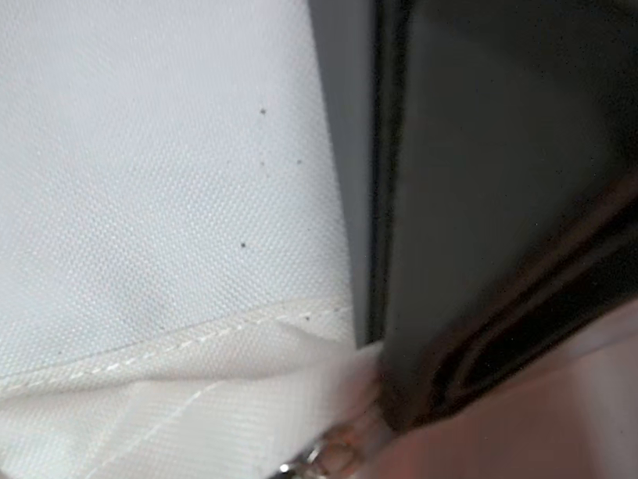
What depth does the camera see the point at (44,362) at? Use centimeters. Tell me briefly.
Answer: 8.7cm.
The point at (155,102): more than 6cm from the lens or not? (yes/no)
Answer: Yes.
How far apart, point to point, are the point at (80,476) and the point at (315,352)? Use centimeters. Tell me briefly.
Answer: Around 4.7cm.
